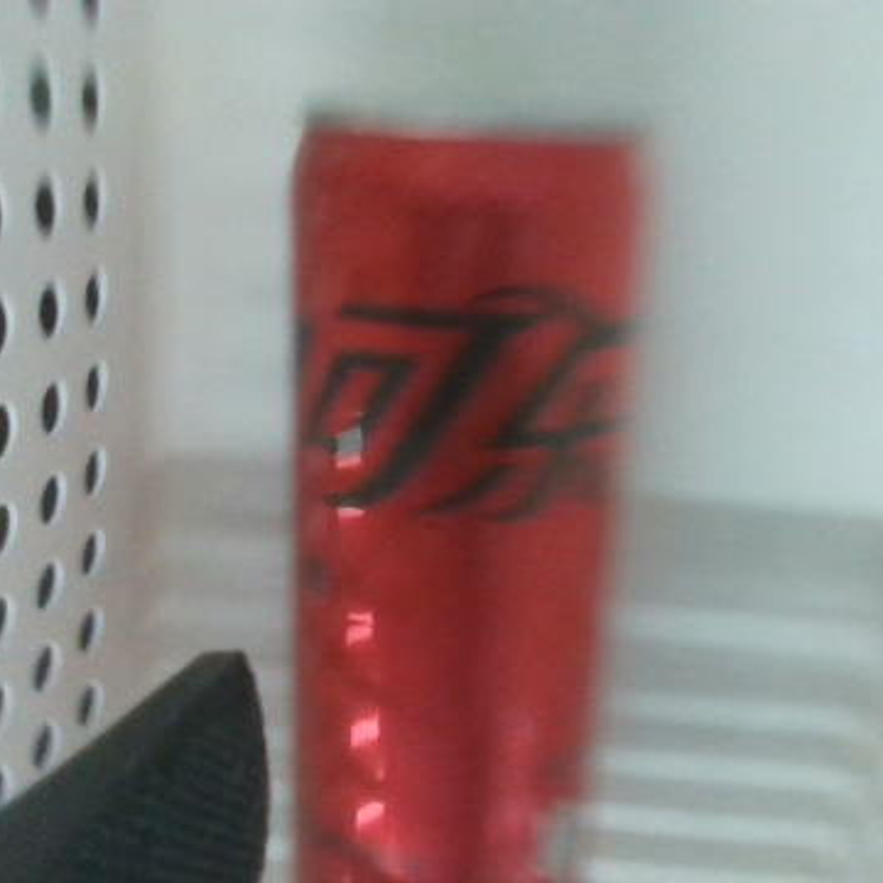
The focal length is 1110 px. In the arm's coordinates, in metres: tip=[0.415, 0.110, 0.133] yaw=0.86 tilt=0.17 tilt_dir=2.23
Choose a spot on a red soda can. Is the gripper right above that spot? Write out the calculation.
Red soda can: at (467, 491)
Going straight down, the gripper lands at: (578, 487)
Gap right in the picture ≈ -0.019 m
Gap up in the picture ≈ 0.011 m
Picture right, in the arm's axes = (cos(yaw), sin(yaw)) = (cos(0.86), sin(0.86)) = (0.652, 0.758)
Picture up, in the arm's axes = (-sin(yaw), cos(yaw)) = (-0.758, 0.652)
Move = gap right × picture right + gap up × picture up = -0.019 × (0.652, 0.758) + 0.011 × (-0.758, 0.652) = (-0.021, -0.007) m
Target = tip + move = (0.415, 0.110) + (-0.021, -0.007) = (0.394, 0.103) m
Distance to move = √((-0.021)² + (-0.007)²) = 0.022 m
Lined up (within 0.02 m)? 0.022 ≥ 0.02, so no
